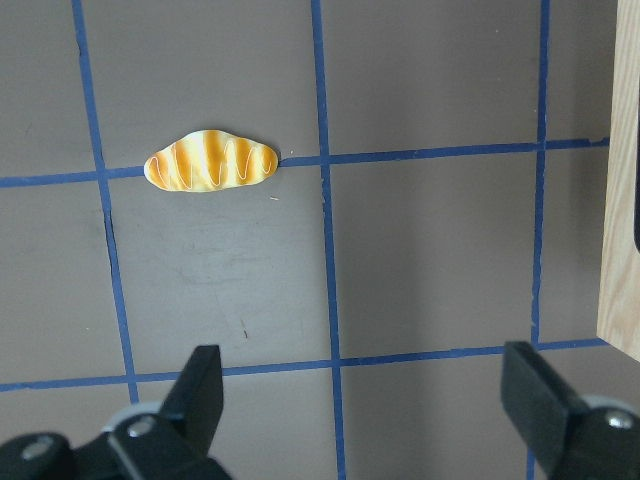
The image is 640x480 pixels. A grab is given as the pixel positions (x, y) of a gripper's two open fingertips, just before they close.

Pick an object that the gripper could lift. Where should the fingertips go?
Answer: [[210, 120], [215, 199]]

